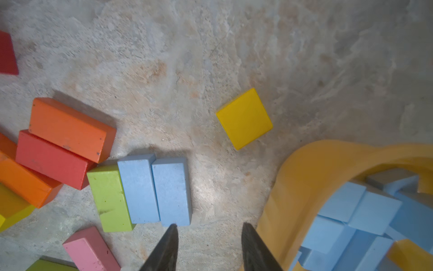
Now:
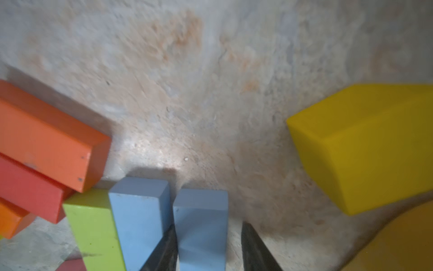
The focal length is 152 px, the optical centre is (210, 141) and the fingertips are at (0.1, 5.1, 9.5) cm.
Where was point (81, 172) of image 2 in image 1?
[99, 148]
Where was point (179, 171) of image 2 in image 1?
[159, 148]
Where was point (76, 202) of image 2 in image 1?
[95, 170]
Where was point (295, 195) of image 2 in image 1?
[229, 157]
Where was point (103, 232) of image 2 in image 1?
[113, 190]
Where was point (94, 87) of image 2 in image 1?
[107, 99]
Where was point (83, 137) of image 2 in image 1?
[100, 126]
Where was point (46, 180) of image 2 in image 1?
[77, 157]
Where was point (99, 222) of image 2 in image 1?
[111, 182]
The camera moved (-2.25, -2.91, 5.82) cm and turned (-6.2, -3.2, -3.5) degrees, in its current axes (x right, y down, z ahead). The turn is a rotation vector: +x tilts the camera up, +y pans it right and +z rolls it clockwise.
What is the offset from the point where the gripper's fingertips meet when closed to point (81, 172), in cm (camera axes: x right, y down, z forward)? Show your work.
Same point in image 1: (99, 148)
Lens distortion: small
Without the rotation = (99, 148) rotated by (6.2, 3.2, 3.5) degrees = (111, 125)
Parallax in y = 125 - 172 = -47 px
Pixels from centre = 125 - 141 = -16 px
Depth = (focal length * move down - pixels from centre * move ahead) / parallax = (152 * (-2.91) - (-16) * 5.82) / (-47) = (-442.32 - (-93.12)) / (-47) = -349.2 / (-47) = 7.4 cm
Right of the camera = (x - centre x) * depth / focal length = (81 - 210) * 7.4 / 152 = -6.3 cm
Down from the camera = (y - centre y) * depth / focal length = (172 - 141) * 7.4 / 152 = 1.5 cm
Offset = (right, down, depth) - fingertips = (-6.3, 1.5, 7.4) - (0.1, 5.1, 9.5) = (-6.4, -3.6, -2.1) cm
If I closed now, would that point be between the fingertips? no
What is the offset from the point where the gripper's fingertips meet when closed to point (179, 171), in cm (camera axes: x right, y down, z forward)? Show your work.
Same point in image 1: (159, 148)
Lens distortion: small
Without the rotation = (159, 148) rotated by (6.2, 3.2, 3.5) degrees = (168, 129)
Parallax in y = 129 - 171 = -42 px
Pixels from centre = 129 - 141 = -12 px
Depth = (focal length * move down - pixels from centre * move ahead) / parallax = (152 * (-2.91) - (-12) * 5.82) / (-42) = (-442.32 - (-69.84)) / (-42) = -372.48 / (-42) = 8.9 cm
Right of the camera = (x - centre x) * depth / focal length = (179 - 210) * 8.9 / 152 = -1.8 cm
Down from the camera = (y - centre y) * depth / focal length = (171 - 141) * 8.9 / 152 = 1.8 cm
Offset = (right, down, depth) - fingertips = (-1.8, 1.8, 8.9) - (0.1, 5.1, 9.5) = (-1.9, -3.3, -0.6) cm
If I closed now, would that point be between the fingertips? no
